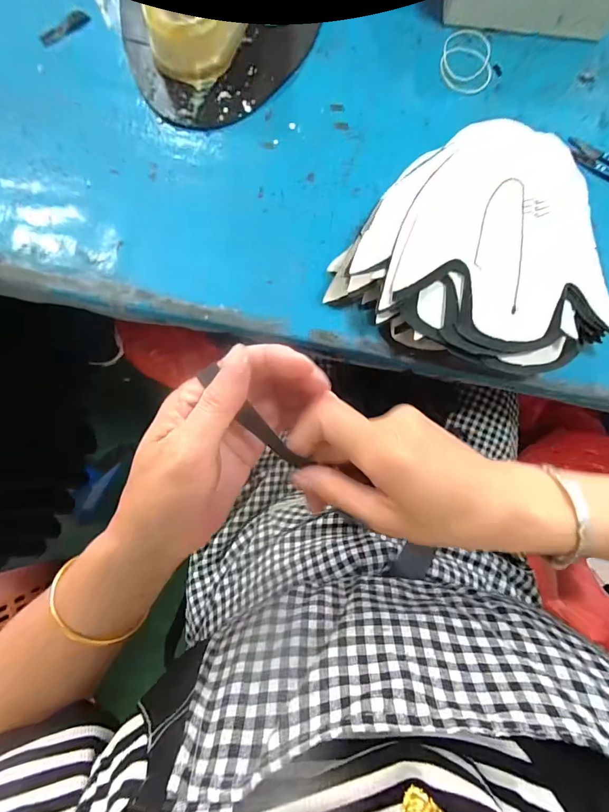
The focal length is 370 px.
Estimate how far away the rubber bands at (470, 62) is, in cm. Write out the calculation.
Edge pixels: (467, 29), (467, 96)
True size ≈ 7.1 cm
Size in the image = 96 - 29 = 67 px
Depth = focal length × true size / size in the image = 370 × 7.1 / 67 = 39.2 cm
